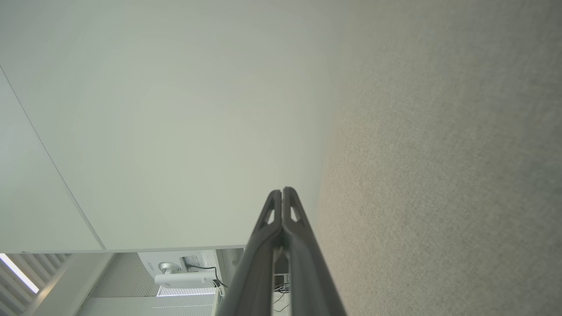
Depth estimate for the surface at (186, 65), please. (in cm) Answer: 44.6cm
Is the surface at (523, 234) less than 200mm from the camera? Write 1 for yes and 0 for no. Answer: 1
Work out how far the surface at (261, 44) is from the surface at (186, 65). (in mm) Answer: 160mm
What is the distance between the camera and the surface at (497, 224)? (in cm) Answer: 11.2cm
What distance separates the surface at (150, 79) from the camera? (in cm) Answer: 45.8cm
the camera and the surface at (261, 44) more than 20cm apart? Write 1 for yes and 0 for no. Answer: 1
